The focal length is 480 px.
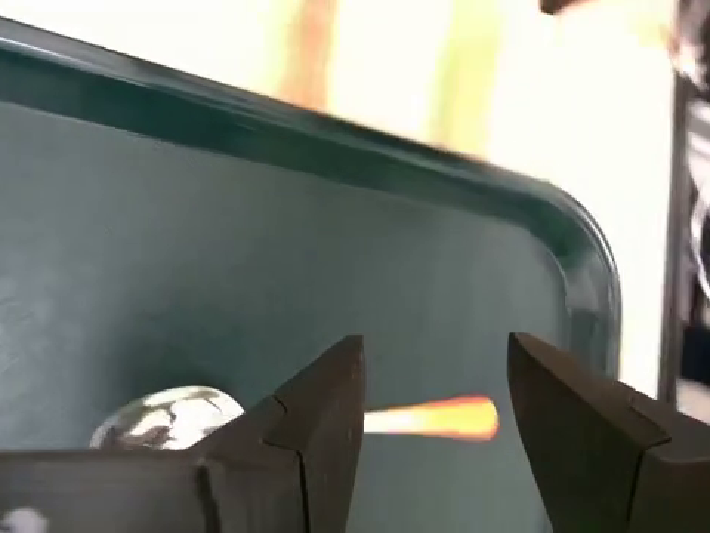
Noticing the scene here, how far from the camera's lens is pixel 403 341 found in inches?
8.80

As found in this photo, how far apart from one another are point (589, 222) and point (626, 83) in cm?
10.7

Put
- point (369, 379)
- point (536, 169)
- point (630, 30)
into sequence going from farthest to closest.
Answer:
point (630, 30)
point (536, 169)
point (369, 379)

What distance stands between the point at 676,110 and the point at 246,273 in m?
0.296

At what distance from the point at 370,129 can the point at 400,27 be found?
69 mm

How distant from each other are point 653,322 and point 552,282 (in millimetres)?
81

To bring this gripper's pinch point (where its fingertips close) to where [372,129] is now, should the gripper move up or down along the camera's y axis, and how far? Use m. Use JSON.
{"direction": "up", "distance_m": 0.078}

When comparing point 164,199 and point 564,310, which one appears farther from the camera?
point 564,310

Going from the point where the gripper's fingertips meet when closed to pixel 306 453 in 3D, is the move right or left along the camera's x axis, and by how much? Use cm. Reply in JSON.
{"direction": "left", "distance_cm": 2.5}

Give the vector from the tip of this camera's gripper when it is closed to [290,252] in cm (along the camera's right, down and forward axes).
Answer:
(-4.6, -2.6, 10.0)

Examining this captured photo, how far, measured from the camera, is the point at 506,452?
23.8cm

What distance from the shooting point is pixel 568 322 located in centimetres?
25.7

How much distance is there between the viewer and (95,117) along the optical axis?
0.182 m

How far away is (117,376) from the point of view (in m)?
0.183

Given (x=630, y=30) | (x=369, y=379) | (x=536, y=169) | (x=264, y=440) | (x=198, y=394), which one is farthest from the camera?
(x=630, y=30)

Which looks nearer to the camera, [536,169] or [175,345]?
[175,345]

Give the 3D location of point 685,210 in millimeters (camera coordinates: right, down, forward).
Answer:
(217, -37, 297)

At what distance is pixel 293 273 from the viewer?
0.208 m

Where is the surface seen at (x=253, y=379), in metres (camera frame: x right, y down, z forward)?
(-0.041, 0.047, 0.200)

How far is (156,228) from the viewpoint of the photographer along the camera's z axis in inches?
7.49

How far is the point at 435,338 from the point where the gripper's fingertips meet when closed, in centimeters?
12.4

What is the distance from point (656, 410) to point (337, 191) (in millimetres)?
169

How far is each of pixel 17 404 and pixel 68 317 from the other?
0.108 feet

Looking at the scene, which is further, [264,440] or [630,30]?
[630,30]

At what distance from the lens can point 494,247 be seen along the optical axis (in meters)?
0.244

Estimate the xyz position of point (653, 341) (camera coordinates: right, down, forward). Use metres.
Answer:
(0.181, 0.046, 0.277)

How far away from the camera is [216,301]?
19.6 centimetres
